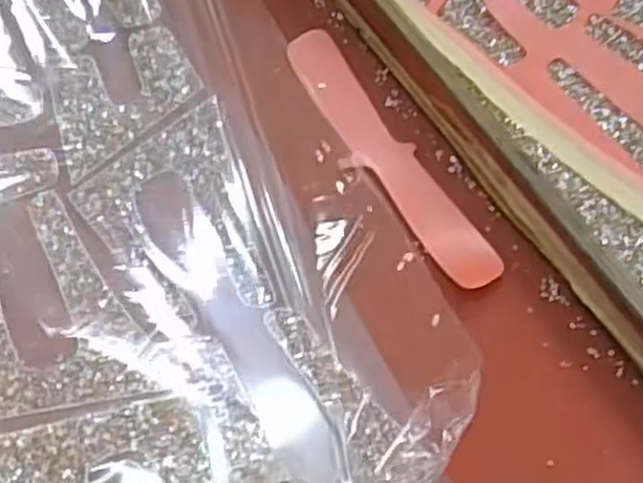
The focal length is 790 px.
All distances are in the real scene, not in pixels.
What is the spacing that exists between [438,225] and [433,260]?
0.025 m

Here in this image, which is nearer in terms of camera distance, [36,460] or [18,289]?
[36,460]

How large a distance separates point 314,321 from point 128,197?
0.150 m

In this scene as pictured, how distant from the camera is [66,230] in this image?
50.5 centimetres

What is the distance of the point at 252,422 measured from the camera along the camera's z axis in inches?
17.59

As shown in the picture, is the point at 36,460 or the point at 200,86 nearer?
the point at 36,460

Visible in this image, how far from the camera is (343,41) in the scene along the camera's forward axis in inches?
22.76

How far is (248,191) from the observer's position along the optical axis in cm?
51.7

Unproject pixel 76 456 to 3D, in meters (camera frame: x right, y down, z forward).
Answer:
(-0.135, 0.118, 0.439)

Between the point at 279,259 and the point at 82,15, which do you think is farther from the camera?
the point at 82,15

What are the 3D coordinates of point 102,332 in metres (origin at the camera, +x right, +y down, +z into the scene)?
(-0.130, 0.054, 0.475)

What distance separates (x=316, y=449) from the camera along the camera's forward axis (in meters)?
0.435

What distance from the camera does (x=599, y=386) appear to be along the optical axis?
1.503 ft

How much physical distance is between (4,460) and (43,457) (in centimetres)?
2.1

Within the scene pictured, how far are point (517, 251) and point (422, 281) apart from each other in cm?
6.3

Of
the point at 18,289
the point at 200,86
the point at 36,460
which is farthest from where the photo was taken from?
the point at 200,86

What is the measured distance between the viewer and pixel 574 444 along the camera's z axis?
440 mm

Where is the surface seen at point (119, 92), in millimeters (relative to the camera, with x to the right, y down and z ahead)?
(-142, -104, 559)

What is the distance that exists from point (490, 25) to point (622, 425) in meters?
0.297

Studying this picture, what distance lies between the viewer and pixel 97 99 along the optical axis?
1.823 feet

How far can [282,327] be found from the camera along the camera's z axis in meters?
0.472

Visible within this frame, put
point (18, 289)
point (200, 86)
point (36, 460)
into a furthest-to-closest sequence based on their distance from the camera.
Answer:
point (200, 86) > point (18, 289) > point (36, 460)

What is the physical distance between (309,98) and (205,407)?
0.228 meters
